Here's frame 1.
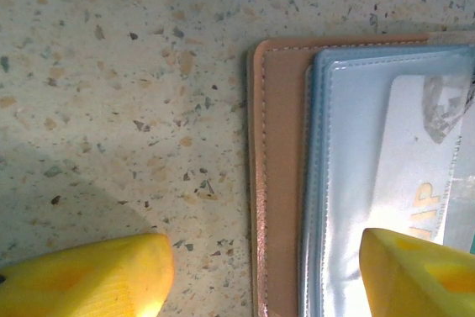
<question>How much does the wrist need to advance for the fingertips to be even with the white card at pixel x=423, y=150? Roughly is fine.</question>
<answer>1 inch</answer>
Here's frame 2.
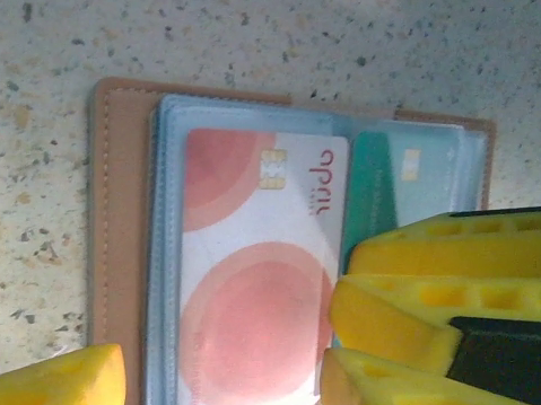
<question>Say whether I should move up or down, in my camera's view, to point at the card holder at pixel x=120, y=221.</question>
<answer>up</answer>
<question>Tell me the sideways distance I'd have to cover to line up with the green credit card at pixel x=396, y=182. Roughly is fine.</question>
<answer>right: 2 inches</answer>
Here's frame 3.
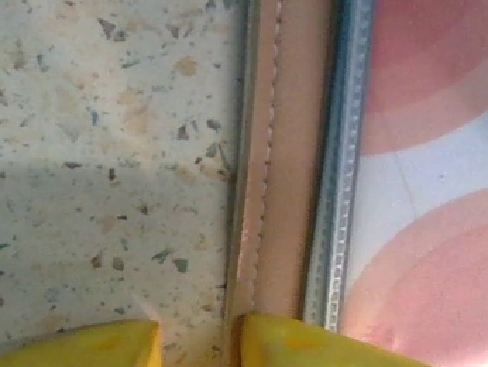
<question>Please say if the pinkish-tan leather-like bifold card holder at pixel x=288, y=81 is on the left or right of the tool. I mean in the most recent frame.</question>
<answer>right</answer>
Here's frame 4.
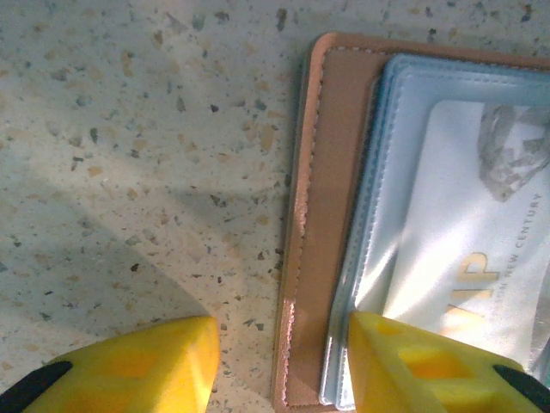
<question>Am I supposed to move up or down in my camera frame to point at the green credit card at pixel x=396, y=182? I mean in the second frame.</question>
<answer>up</answer>
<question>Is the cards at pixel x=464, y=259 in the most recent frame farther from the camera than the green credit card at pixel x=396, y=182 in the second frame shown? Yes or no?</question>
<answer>no</answer>
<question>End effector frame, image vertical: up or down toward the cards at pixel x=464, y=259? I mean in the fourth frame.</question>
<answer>up</answer>
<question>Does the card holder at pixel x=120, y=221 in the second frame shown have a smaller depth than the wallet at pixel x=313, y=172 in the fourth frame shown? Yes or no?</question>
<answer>no</answer>
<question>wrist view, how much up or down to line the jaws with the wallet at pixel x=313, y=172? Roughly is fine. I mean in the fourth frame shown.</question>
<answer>up: 2 inches</answer>
